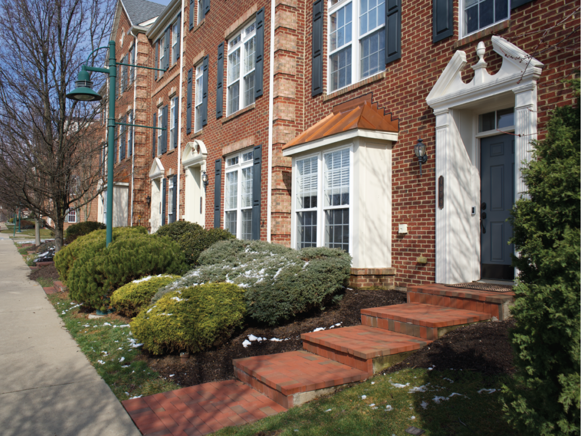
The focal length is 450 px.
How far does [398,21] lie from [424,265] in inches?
165

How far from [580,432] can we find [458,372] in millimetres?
1789

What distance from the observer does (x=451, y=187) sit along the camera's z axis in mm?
6677

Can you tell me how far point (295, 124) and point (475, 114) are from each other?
4.52 meters

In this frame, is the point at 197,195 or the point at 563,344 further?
the point at 197,195

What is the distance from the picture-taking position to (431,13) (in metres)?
7.22

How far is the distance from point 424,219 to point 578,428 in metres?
5.14

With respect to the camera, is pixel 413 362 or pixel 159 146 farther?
pixel 159 146

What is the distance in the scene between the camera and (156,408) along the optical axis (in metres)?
4.16

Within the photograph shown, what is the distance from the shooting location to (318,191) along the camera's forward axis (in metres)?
8.82

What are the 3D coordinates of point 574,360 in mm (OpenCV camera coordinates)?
(1369, 685, 2173)

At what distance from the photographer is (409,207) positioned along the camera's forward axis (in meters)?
7.46

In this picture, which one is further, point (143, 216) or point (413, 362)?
point (143, 216)

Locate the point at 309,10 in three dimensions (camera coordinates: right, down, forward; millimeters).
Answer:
(426, -4709, 10235)

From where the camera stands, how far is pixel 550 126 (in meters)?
2.50

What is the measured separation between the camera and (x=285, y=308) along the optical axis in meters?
6.03

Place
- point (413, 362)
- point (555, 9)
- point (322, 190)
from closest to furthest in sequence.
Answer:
point (413, 362), point (555, 9), point (322, 190)

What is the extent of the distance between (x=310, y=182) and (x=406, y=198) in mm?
2290

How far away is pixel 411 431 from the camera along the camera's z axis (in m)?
3.16

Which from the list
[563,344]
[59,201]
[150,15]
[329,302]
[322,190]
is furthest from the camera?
[150,15]

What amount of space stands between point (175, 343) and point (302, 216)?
4709mm

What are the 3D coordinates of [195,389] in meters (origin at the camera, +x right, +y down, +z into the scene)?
(-0.96, 1.73, 4.55)

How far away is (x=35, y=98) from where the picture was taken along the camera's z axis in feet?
42.4
